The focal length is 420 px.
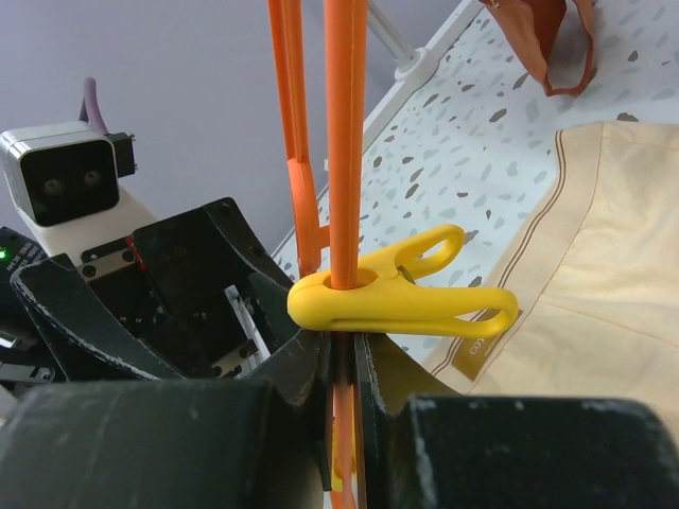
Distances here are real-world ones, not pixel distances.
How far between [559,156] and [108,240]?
0.301 m

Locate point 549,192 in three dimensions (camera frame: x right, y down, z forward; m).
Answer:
(0.151, -0.051, 0.311)

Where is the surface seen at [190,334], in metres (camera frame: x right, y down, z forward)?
(-0.082, 0.038, 0.217)

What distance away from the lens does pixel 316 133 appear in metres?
0.658

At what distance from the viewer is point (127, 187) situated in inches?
23.22

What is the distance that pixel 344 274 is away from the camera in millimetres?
102

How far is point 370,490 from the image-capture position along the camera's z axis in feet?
0.215

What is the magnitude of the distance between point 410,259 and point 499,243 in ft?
0.726

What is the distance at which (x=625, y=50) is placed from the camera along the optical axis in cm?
33.3

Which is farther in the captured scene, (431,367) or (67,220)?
(431,367)

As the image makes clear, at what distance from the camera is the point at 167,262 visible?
215 millimetres

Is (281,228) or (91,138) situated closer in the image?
(91,138)

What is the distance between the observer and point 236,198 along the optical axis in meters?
0.651

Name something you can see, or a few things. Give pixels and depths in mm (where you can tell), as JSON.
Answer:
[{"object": "underwear", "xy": [594, 265], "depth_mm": 253}, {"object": "hanger", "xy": [346, 106]}]

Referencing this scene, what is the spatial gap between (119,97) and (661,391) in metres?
0.637

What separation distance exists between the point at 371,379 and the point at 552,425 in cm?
5.0

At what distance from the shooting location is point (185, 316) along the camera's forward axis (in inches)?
8.67

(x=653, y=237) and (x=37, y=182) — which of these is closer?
(x=37, y=182)
